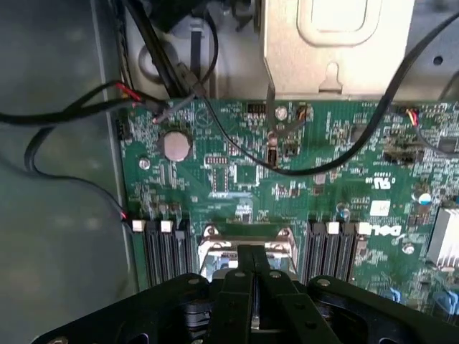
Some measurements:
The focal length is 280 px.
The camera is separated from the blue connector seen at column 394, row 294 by 213 millimeters.
